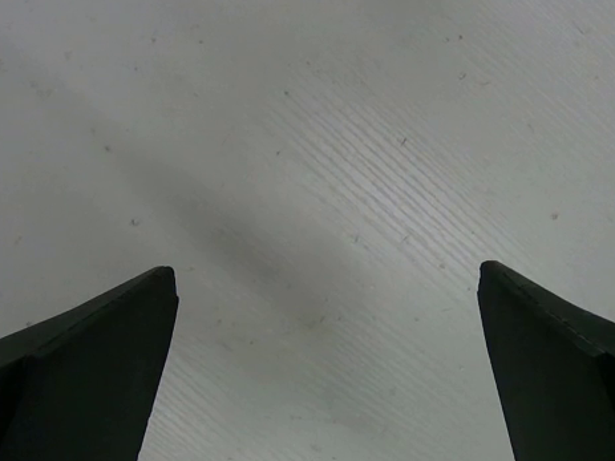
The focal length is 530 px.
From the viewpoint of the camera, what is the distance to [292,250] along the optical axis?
24.8cm

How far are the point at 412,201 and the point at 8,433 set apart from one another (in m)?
0.200

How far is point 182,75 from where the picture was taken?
0.788ft

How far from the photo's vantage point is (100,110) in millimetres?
239

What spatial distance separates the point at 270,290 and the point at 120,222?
7.4 centimetres

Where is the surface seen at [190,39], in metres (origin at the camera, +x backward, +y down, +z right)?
(-0.240, -0.087, -0.053)

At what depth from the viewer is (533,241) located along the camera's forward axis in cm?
25.7

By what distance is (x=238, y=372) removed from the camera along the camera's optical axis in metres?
0.250

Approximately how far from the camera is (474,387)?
259mm

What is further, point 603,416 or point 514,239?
point 514,239

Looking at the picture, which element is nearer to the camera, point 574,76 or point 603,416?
point 603,416

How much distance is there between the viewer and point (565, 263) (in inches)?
10.21

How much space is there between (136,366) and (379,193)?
0.504 feet

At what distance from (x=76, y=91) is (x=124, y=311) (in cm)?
15.6

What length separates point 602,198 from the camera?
259 millimetres

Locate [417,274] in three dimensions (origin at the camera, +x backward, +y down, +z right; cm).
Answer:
(-25.4, 2.1, 5.4)

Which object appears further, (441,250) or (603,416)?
(441,250)

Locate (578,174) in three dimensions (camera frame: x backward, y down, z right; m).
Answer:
(-0.257, -0.028, 0.139)

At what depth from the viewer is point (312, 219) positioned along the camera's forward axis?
0.248 m

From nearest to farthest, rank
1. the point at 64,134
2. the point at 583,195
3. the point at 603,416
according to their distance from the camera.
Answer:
1. the point at 603,416
2. the point at 64,134
3. the point at 583,195

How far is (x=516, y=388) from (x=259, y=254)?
0.151 meters

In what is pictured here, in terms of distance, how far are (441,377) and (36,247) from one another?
197 millimetres

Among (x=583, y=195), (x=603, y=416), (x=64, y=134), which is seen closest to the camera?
(x=603, y=416)
